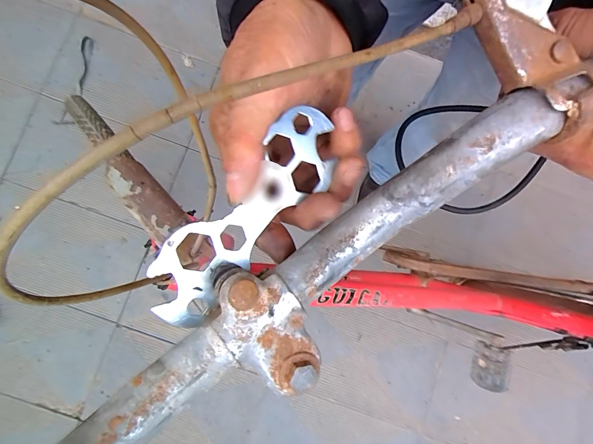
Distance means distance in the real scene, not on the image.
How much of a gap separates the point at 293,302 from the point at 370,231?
49 millimetres

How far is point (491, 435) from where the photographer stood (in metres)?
1.272

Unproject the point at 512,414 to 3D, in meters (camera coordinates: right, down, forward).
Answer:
(0.774, 0.696, 1.313)

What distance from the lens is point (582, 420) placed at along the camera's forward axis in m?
1.348

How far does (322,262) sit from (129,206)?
1.270 ft

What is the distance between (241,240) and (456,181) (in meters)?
0.099

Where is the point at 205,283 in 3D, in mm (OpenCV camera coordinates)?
(-43, 29, 160)

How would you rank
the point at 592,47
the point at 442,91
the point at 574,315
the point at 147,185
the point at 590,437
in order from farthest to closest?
1. the point at 590,437
2. the point at 442,91
3. the point at 574,315
4. the point at 147,185
5. the point at 592,47

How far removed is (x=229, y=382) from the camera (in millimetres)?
1159

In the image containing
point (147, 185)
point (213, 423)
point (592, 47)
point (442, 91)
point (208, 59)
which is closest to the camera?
point (592, 47)

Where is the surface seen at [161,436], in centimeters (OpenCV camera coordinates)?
(-44.6, 70.6, 110.5)

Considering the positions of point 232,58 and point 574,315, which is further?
point 574,315

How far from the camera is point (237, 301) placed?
13.5 cm

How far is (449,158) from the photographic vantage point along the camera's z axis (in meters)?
0.149

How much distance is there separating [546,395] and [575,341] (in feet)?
1.533

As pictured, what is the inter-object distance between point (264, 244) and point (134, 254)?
1.403m

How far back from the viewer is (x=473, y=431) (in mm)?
1264

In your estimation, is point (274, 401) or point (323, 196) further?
point (274, 401)

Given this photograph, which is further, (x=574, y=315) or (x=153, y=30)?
(x=153, y=30)

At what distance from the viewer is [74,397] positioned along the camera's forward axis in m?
1.129

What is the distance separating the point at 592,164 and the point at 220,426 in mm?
1240

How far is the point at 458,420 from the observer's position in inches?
49.42

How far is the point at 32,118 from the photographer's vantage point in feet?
7.260
